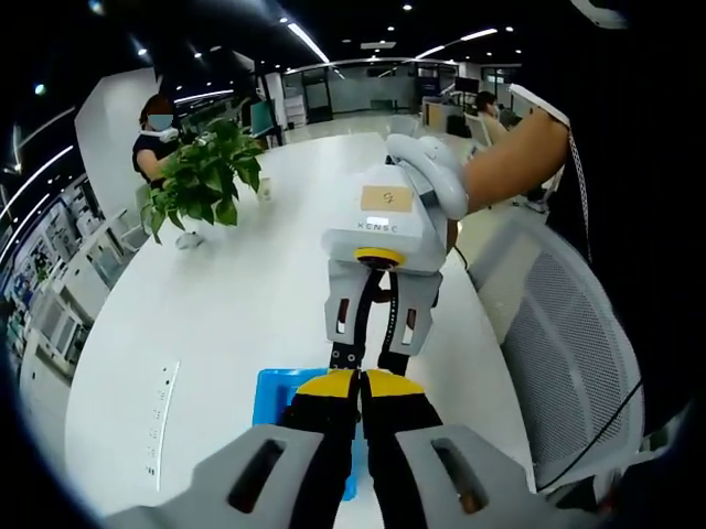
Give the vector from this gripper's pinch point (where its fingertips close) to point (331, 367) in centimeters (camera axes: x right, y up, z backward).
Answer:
(-2.3, -1.9, -4.8)

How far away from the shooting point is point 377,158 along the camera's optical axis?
0.987 metres

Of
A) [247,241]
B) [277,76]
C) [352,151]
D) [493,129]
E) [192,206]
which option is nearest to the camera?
[192,206]

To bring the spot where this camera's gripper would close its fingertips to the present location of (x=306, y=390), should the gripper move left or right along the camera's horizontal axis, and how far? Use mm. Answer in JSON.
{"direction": "left", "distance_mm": 24}

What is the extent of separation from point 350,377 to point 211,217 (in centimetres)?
54.4

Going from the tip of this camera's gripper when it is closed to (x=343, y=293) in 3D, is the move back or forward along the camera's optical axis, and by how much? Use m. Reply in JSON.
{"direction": "forward", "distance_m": 0.057}

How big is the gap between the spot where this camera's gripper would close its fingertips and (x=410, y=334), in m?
0.059

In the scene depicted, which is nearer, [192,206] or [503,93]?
[192,206]

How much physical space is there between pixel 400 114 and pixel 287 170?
5.967 m

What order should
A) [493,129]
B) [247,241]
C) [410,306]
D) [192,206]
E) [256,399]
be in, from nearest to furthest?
[410,306] < [256,399] < [192,206] < [247,241] < [493,129]

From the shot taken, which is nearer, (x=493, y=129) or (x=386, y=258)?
(x=386, y=258)

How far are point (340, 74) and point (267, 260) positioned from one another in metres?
6.764

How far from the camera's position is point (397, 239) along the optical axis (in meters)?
0.106

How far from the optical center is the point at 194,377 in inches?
11.88

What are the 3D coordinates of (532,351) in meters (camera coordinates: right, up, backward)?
(0.281, -0.139, -0.279)

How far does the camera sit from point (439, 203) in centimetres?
11.5

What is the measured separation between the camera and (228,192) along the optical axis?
1.614 feet

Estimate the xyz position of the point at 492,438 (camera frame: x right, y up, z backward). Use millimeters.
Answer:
(176, -227, -203)

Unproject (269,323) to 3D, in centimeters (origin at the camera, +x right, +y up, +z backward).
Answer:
(-15.7, -10.4, -38.5)

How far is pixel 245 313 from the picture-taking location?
0.405 metres

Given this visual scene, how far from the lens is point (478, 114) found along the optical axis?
59.33 inches

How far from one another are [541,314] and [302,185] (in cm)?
83.5

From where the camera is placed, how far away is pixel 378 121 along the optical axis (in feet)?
15.432

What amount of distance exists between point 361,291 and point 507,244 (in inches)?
12.64

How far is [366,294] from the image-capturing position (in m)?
0.173

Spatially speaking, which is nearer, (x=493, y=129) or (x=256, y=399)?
(x=256, y=399)

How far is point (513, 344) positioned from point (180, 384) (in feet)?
1.993
